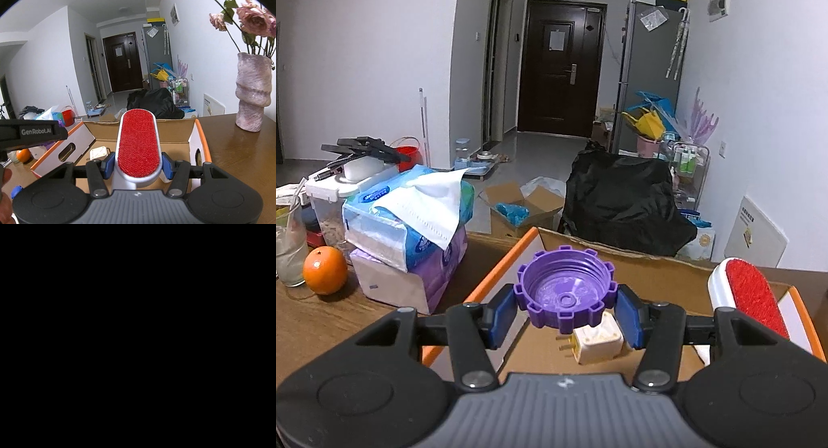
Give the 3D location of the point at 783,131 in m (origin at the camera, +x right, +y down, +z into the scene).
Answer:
(0.902, -0.359, 0.886)

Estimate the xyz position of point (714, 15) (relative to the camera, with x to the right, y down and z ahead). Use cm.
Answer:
(107.5, -140.3, 144.1)

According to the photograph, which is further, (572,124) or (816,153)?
(572,124)

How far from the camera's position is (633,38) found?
2232 mm

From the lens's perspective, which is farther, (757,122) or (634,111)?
(634,111)

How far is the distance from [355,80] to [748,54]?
3131 millimetres

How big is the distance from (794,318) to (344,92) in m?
3.396

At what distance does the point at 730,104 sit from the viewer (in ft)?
4.519

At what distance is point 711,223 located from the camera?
1.546m

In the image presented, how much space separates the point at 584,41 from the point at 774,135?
11.674 feet

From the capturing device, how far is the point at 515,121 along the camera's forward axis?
4.406 metres

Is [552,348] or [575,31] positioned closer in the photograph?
[552,348]

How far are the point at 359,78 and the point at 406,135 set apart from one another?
81.5 cm

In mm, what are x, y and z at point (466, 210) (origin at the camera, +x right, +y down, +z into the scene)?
(-100, -16, 346)

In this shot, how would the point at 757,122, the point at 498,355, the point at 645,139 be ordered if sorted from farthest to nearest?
the point at 645,139 > the point at 757,122 > the point at 498,355

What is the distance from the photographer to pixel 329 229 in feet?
1.084

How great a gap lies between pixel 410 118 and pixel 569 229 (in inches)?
81.84

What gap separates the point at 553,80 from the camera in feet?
13.209

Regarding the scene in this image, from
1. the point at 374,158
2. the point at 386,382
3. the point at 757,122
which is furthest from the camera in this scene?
the point at 757,122

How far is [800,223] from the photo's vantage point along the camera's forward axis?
76.7 centimetres

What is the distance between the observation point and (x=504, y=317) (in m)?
0.117

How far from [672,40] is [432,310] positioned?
2.818m

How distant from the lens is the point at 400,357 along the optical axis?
6.4cm
